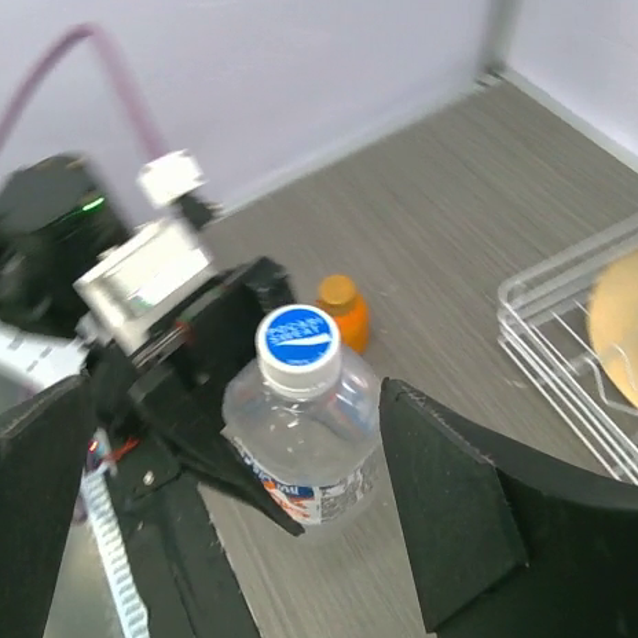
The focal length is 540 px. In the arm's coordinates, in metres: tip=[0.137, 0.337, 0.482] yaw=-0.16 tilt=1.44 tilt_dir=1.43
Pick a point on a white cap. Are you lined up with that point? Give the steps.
White cap: pixel (297, 340)
Spot straight below the gripper: (282, 481)
Error right in the image ≈ 0.015 m
Error up in the image ≈ 0.031 m
Image right, in the arm's axes = (cos(yaw), sin(yaw)) = (cos(-0.16), sin(-0.16)) = (0.987, -0.159)
Image up, in the arm's axes = (-sin(yaw), cos(yaw)) = (0.159, 0.987)
Move = error right × image right + error up × image up = 0.015 × (0.987, -0.159) + 0.031 × (0.159, 0.987) = (0.020, 0.028) m
Target = tip + move = (0.137, 0.337) + (0.020, 0.028) = (0.157, 0.365) m
Distance to move = √(0.020² + 0.028²) = 0.034 m
Lined up (within 0.02 m)? 0.034 ≥ 0.02, so no
